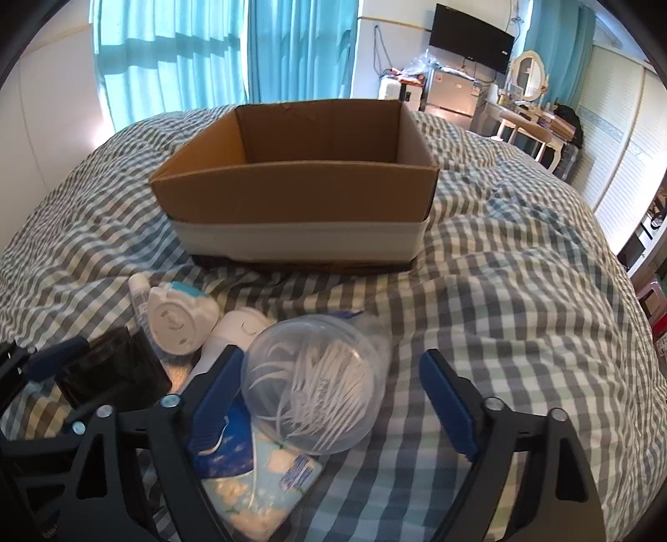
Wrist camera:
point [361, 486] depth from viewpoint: 0.086 meters
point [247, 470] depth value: 0.087 meters
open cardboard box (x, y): [299, 196]
